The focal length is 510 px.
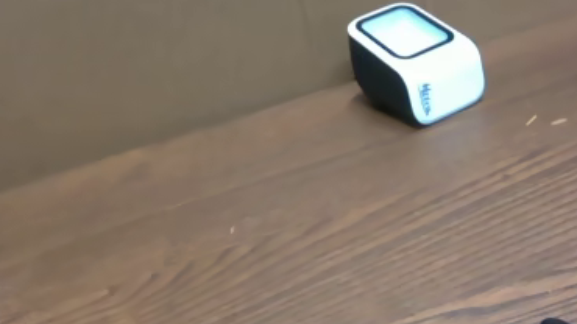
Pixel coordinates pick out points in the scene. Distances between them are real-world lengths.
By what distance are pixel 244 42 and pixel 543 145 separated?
12.98 inches

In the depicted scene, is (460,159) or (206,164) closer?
(460,159)

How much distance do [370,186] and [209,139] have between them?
0.22 metres

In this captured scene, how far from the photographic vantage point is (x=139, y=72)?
57.3 cm

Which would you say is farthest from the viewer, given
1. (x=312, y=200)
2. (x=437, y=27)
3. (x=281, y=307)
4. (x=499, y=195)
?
(x=437, y=27)

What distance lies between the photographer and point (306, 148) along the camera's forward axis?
0.52 metres

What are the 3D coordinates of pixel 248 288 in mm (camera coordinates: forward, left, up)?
(357, 29, -90)

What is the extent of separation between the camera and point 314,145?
0.52 meters

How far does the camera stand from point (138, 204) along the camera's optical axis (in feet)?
1.61

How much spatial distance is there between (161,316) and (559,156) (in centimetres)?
33.1

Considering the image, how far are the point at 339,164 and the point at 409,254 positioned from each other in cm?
14.1

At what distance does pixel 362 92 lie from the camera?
1.971 feet

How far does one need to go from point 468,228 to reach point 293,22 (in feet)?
1.08

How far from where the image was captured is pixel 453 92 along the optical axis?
49.5 cm

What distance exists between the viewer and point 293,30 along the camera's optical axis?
0.59 metres

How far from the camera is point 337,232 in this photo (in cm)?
38.9

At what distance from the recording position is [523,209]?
36.9 centimetres

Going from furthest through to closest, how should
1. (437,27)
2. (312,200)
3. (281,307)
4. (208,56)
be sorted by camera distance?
(208,56) → (437,27) → (312,200) → (281,307)

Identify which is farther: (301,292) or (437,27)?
(437,27)

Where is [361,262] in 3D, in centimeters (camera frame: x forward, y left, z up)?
(35.7, -5.0, -7.0)

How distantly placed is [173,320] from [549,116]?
36.8 cm

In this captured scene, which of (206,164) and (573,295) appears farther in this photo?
(206,164)

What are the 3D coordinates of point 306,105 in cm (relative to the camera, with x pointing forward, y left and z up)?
(60.6, -2.0, 6.7)
